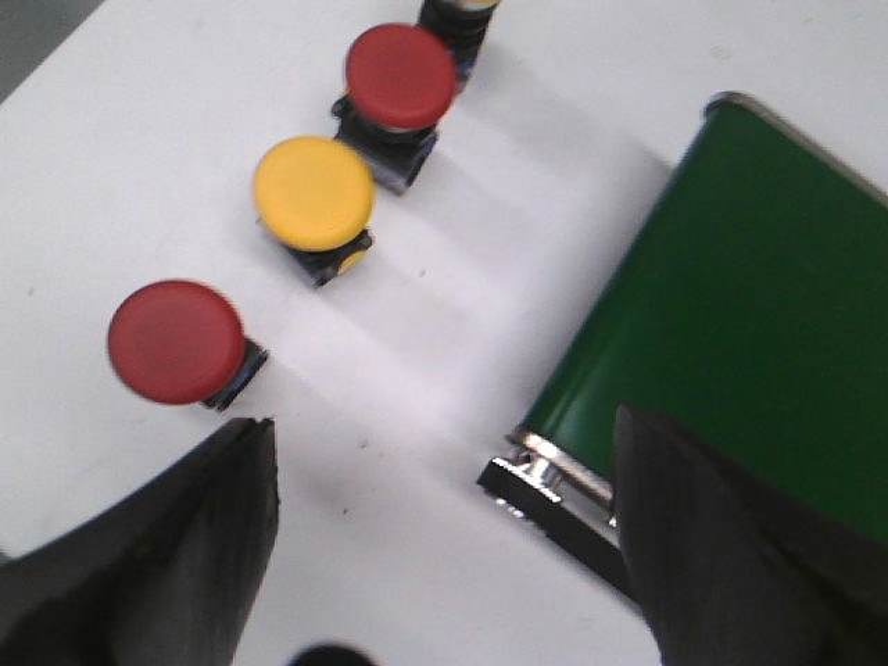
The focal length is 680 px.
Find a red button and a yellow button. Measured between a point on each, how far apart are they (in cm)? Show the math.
Red button: at (176, 340), depth ≈ 20.3 cm
Yellow button: at (312, 183), depth ≈ 21.8 cm
Offset across the image ≈ 6.2 cm
Depth offset = 21.8 - 20.3 = 1.5 cm
Distance = sqrt(offset across the image^2 + depth offset^2) = sqrt(6.2^2 + 1.5^2) = 6.4 cm
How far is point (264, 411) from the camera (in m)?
0.275
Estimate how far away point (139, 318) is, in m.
0.202
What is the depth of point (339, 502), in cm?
27.5
